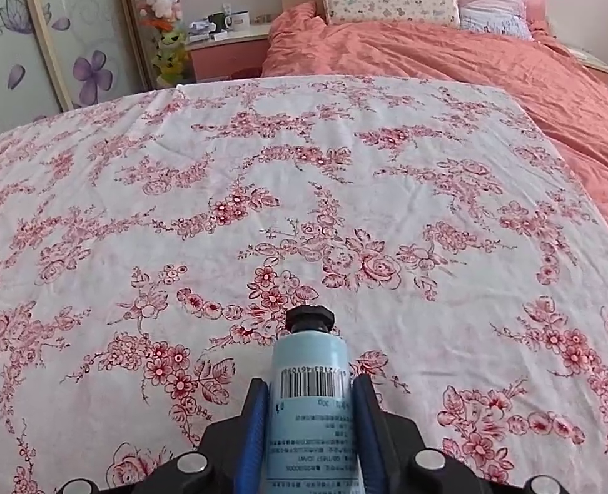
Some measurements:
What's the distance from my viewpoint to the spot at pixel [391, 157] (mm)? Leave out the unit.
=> 241
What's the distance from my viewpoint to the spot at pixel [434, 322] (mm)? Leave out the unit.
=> 152
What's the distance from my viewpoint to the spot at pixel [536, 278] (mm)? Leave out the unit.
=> 165
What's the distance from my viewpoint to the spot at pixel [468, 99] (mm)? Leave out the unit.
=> 318
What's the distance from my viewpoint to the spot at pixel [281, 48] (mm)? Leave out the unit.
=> 1350
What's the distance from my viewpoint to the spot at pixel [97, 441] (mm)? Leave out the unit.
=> 121
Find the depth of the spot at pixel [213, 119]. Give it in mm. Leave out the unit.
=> 300
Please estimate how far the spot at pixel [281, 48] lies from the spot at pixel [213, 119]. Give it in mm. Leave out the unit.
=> 1241
